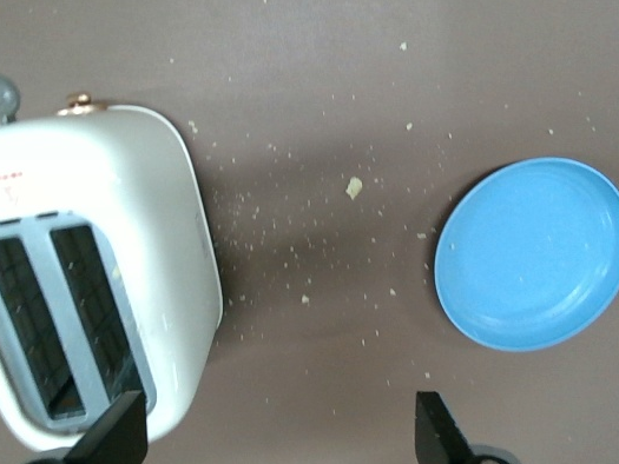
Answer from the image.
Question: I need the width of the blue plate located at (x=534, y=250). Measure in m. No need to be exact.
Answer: 0.20 metres wide.

